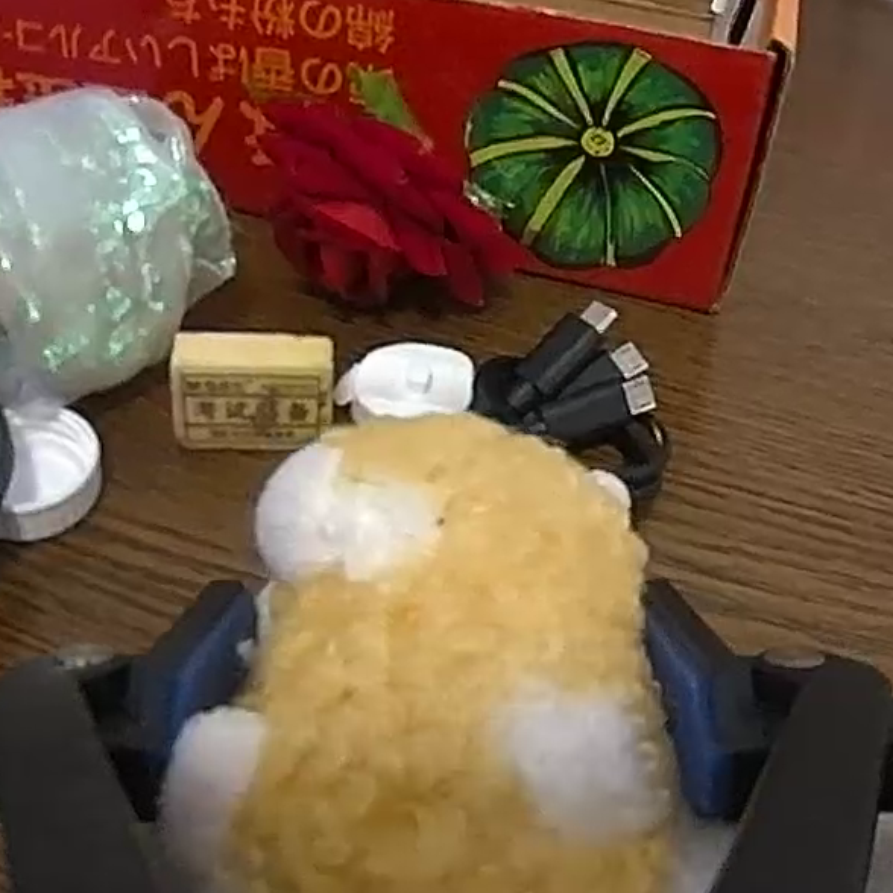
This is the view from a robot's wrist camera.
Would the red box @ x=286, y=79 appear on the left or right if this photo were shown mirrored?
Right

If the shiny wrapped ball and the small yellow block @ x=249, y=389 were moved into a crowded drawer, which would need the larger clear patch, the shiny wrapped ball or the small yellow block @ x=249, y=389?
The shiny wrapped ball

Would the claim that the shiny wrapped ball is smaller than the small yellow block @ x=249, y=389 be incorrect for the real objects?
Yes

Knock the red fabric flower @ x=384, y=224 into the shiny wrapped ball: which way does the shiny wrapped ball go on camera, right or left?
Left

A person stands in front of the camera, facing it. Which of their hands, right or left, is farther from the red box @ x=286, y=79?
Left

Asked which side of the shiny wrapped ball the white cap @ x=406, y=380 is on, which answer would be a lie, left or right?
Left

